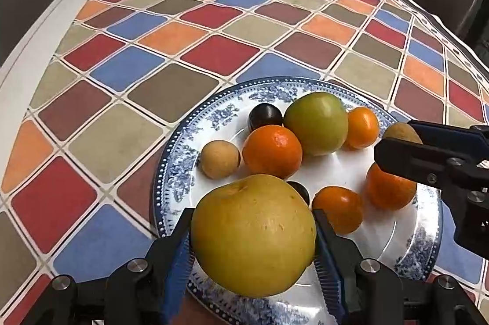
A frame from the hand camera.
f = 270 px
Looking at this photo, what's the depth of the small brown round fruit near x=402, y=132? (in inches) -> 5.2 inches
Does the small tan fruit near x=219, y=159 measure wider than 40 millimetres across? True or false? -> false
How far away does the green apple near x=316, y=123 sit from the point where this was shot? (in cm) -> 17.9 centimetres
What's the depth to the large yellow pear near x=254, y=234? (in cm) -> 8.3 centimetres
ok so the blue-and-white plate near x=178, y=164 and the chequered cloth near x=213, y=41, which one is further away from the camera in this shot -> the chequered cloth
